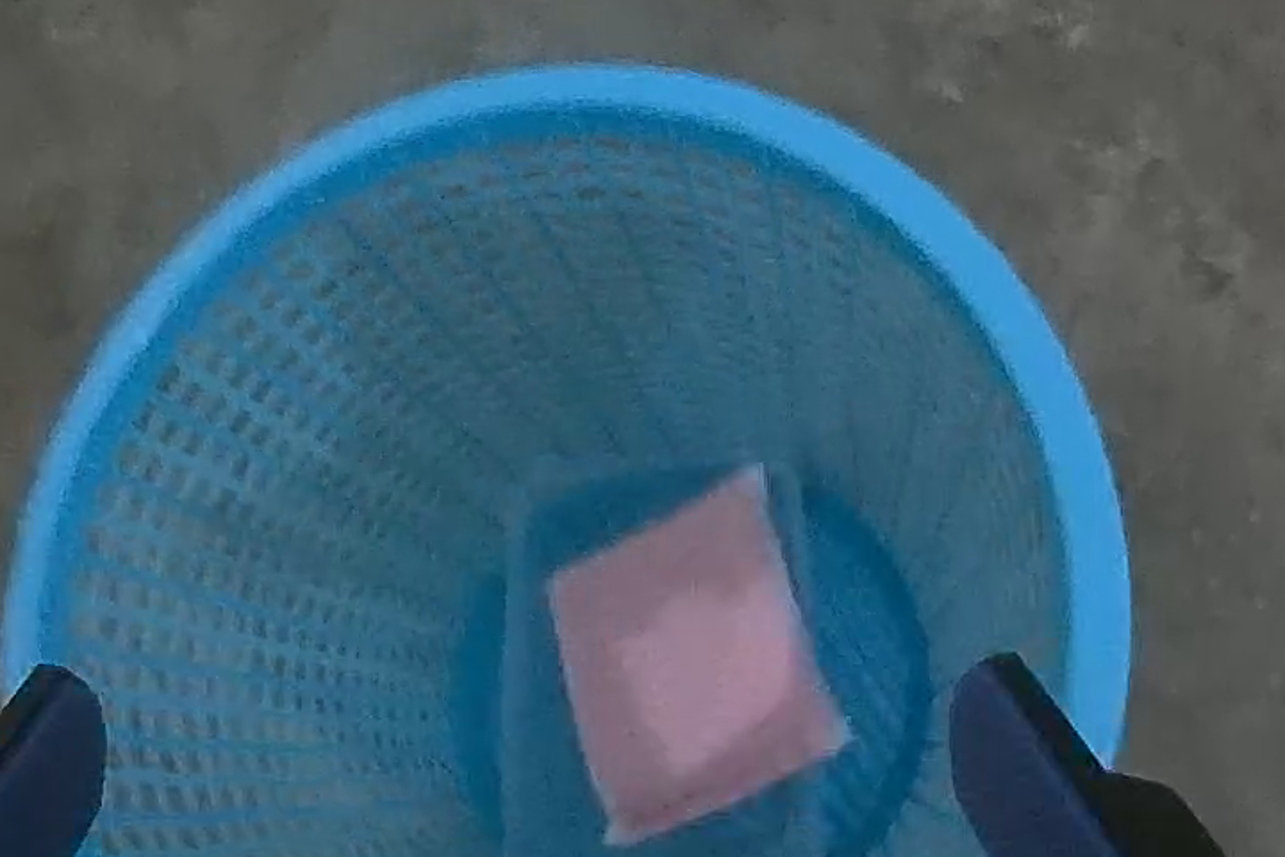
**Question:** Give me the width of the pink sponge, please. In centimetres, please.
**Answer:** 8.2

